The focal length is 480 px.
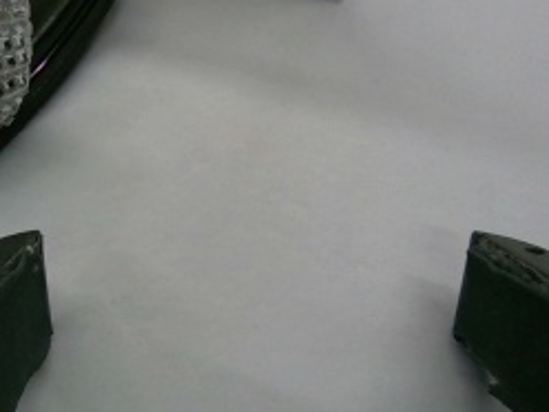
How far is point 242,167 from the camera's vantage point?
0.13m

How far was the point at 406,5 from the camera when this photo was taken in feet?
0.54

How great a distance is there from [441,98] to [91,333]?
115 mm

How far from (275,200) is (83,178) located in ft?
0.16

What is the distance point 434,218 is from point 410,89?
4.2 cm

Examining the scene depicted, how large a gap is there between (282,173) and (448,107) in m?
0.05

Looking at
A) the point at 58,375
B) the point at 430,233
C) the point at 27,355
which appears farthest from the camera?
the point at 430,233

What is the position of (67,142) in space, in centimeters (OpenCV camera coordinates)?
(-5.6, -1.7, 12.4)

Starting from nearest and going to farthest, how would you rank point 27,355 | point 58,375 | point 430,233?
point 27,355 → point 58,375 → point 430,233

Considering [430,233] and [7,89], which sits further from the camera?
[430,233]

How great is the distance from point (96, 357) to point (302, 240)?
0.179 ft

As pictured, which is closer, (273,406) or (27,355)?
(27,355)

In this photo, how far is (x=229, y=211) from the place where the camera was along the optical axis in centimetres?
12.0

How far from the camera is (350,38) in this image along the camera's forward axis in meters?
0.15

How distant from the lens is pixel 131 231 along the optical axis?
114 millimetres

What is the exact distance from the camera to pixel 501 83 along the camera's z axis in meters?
0.15

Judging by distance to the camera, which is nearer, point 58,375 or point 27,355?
point 27,355

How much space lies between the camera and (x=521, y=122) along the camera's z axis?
0.15 m

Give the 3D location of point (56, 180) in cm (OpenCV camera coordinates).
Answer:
(-5.6, -0.7, 11.8)

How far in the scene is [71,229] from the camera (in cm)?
11.2

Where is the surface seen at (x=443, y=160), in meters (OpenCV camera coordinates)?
(0.044, -0.012, 0.136)

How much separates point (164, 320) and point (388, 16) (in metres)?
0.12

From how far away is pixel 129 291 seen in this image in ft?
0.35
